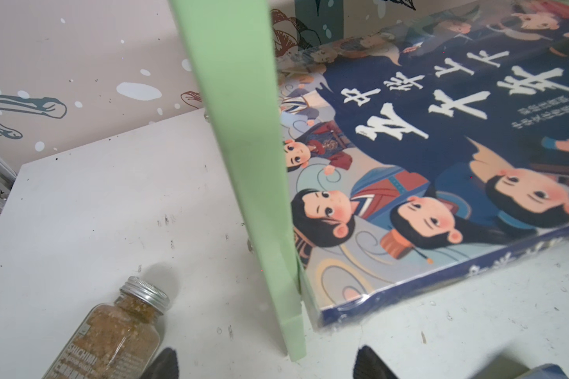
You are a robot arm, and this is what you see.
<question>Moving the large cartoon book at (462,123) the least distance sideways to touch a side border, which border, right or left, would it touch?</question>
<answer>right</answer>
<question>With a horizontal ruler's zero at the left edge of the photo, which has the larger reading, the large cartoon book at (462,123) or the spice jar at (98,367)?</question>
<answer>the large cartoon book</answer>
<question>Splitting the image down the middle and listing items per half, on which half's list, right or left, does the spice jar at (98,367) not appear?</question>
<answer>right</answer>
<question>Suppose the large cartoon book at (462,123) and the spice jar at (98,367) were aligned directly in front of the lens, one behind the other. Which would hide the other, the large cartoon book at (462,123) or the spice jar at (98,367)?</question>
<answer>the large cartoon book</answer>
